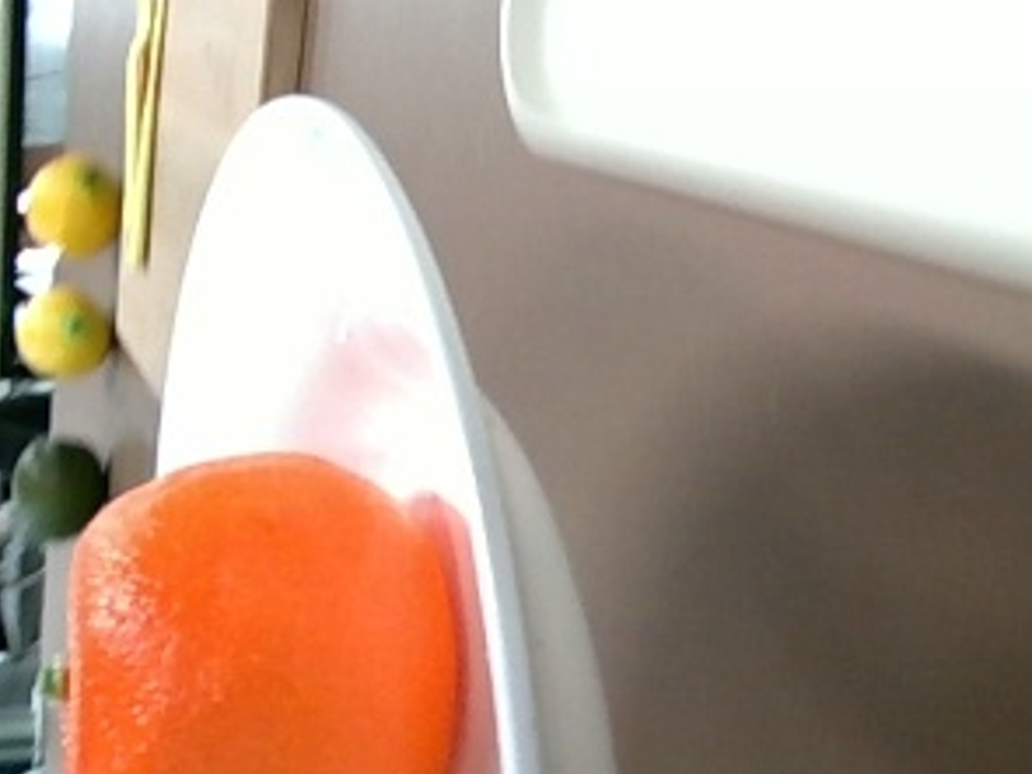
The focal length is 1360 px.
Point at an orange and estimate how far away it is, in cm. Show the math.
Position in the image: (260, 716)
Edge pixels: (71, 681), (460, 681)
Apparent size = 460 - 71 = 389 px
Physical size ≈ 5.7 cm
Distance = focal length * physical size / apparent size = 1360 * 5.7 / 389 = 19.9 cm
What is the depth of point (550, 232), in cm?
37.0
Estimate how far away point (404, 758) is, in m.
0.207
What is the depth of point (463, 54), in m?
0.426
